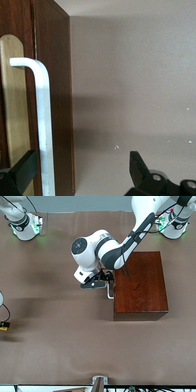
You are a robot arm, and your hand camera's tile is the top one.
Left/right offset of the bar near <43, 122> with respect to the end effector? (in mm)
34 millimetres left.
